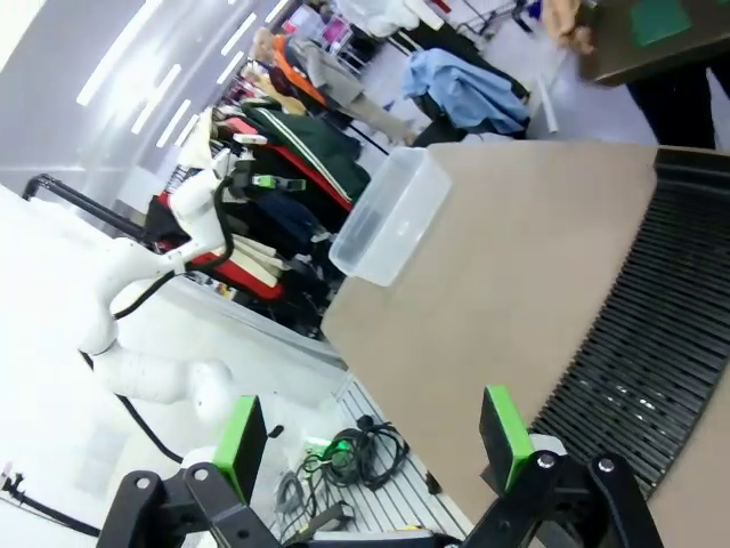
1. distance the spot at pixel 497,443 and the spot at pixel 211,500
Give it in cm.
roughly 9.4cm
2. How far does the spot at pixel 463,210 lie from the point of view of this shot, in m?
Approximately 0.826m.
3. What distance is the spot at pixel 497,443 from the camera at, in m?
0.130m or so.
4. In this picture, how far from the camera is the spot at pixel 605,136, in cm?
171.3cm from the camera.
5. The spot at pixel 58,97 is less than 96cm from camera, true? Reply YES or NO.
NO
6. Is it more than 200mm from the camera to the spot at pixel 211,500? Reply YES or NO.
NO
